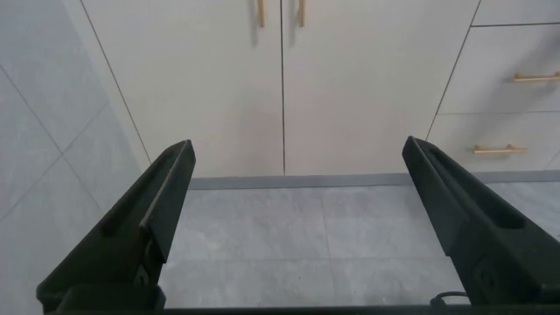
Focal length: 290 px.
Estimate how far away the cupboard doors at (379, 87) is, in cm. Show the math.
Physical size ≈ 40.3 cm
Edges: (284, 87), (444, 87)
Size in the image = 444 - 284 = 160 px
Distance = focal length · physical size / size in the image = 290 · 40.3 / 160 = 73.0 cm
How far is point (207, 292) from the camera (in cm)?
75.5
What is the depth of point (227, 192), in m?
1.009
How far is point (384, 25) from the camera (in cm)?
60.3
